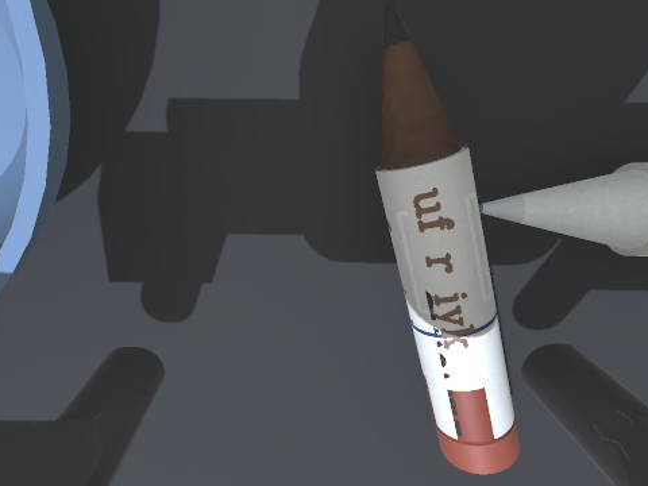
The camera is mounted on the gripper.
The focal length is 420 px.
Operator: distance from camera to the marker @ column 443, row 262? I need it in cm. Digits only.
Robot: 8.0
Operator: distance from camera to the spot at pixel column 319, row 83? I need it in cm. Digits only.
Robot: 8.7
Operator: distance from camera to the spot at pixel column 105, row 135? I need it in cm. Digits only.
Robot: 8.8
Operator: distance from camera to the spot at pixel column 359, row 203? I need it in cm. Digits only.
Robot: 9.4
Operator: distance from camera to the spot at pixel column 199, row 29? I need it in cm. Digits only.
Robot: 8.3
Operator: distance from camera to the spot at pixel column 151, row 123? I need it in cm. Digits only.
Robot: 8.7
